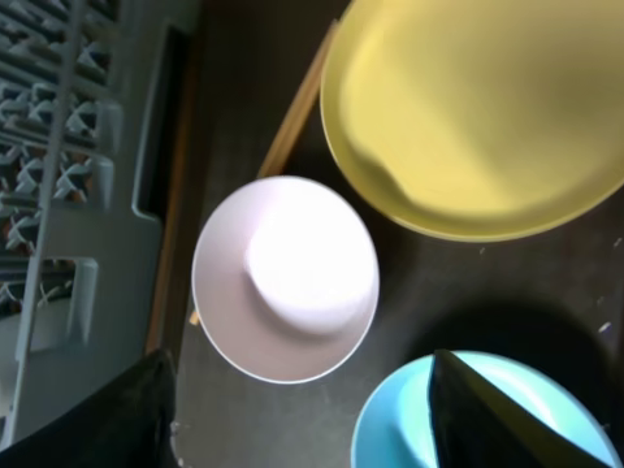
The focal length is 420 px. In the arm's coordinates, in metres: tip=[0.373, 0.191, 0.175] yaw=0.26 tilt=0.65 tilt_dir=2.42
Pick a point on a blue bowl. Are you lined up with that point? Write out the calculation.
Blue bowl: at (402, 423)
Spot straight below the gripper: (412, 315)
Error right in the picture ≈ -0.006 m
Error up in the picture ≈ -0.064 m
Picture right, in the arm's axes = (cos(yaw), sin(yaw)) = (cos(0.26), sin(0.26)) = (0.966, 0.257)
Picture up, in the arm's axes = (-sin(yaw), cos(yaw)) = (-0.257, 0.966)
Move = error right · picture right + error up · picture up = -0.006 · (0.966, 0.257) + (-0.064) · (-0.257, 0.966) = (0.011, -0.063) m
New position = tip + move = (0.373, 0.191) + (0.011, -0.063) = (0.384, 0.128) m
Distance to move = √(0.011² + (-0.063)²) = 0.064 m
Lined up (within 0.02 m)? 0.064 ≥ 0.02, so no
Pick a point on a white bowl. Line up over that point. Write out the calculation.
White bowl: at (284, 281)
Spot straight below the gripper: (412, 315)
Error right in the picture ≈ -0.086 m
Error up in the picture ≈ 0.021 m
Picture right, in the arm's axes = (cos(yaw), sin(yaw)) = (cos(0.26), sin(0.26)) = (0.966, 0.257)
Picture up, in the arm's axes = (-sin(yaw), cos(yaw)) = (-0.257, 0.966)
Move = error right · picture right + error up · picture up = -0.086 · (0.966, 0.257) + 0.021 · (-0.257, 0.966) = (-0.088, -0.002) m
New position = tip + move = (0.373, 0.191) + (-0.088, -0.002) = (0.285, 0.189) m
Distance to move = √((-0.088)² + (-0.002)²) = 0.088 m
Lined up before the move (within 0.02 m)? 0.088 ≥ 0.02, so no
